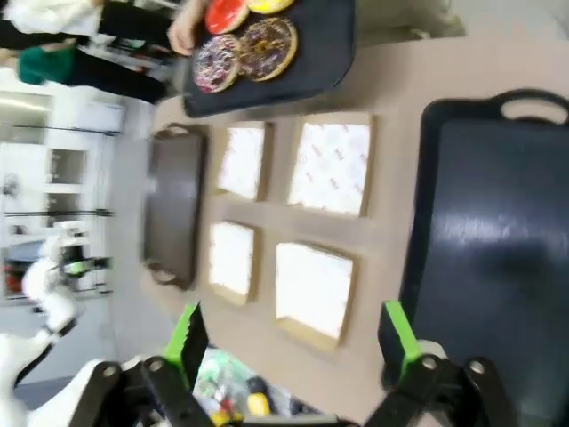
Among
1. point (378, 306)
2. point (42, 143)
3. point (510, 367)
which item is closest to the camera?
point (510, 367)

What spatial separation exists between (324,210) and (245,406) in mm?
659

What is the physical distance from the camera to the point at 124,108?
331.4 cm

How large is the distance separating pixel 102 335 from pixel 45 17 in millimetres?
3693

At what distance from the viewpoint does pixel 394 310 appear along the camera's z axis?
0.123 metres

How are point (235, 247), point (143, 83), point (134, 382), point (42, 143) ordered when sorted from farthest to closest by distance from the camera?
point (42, 143)
point (143, 83)
point (235, 247)
point (134, 382)

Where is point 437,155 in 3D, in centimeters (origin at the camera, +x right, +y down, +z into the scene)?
(18.4, -8.1, 36.5)

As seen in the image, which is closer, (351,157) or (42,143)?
(351,157)

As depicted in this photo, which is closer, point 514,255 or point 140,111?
point 514,255

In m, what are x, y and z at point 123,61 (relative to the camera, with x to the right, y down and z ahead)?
(-1.427, -1.367, 2.295)

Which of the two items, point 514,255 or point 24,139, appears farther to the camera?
point 24,139

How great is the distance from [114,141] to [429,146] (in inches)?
156.17

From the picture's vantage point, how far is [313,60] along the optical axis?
1.312ft

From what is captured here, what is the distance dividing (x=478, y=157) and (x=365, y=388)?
14.14 inches

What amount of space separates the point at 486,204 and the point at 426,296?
0.137 m

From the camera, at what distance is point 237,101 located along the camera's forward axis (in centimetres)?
50.9

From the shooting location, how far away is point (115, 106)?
11.036ft

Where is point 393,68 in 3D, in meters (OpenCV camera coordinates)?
(0.147, -0.213, 0.403)

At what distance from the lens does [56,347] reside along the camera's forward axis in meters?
3.070

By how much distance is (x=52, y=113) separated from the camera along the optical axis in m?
2.830

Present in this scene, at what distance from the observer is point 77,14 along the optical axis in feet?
4.267

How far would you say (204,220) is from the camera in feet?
2.284

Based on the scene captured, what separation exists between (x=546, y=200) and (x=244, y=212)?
1.627ft
